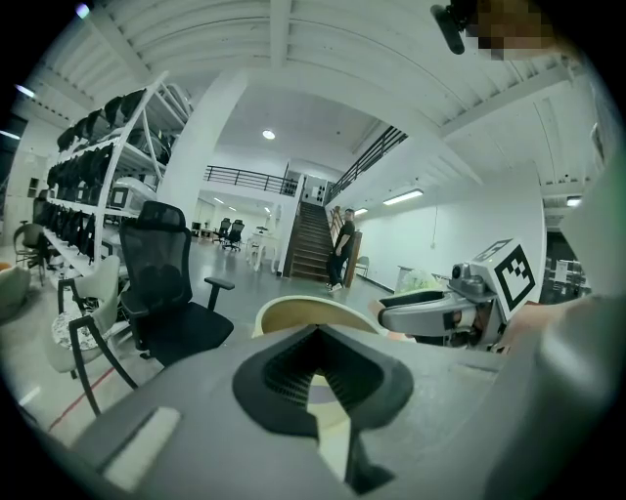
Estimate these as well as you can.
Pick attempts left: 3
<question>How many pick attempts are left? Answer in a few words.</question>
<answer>3 pick attempts</answer>
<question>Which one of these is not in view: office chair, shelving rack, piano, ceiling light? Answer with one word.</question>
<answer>Piano</answer>
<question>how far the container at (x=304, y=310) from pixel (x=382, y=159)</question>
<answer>3.19 meters</answer>
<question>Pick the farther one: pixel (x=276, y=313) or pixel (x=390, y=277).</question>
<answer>Pixel (x=390, y=277)</answer>
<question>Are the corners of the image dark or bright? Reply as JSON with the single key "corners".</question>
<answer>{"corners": "dark"}</answer>
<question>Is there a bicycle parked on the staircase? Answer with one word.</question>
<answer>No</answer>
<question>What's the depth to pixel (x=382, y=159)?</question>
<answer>2.44 meters</answer>
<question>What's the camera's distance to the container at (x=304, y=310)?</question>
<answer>0.26 meters</answer>
